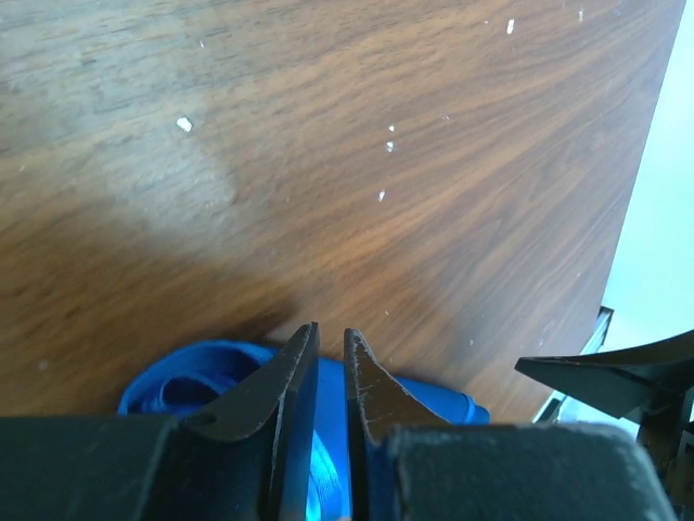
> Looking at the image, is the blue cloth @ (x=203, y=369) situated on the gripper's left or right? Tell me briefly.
The blue cloth @ (x=203, y=369)? left.
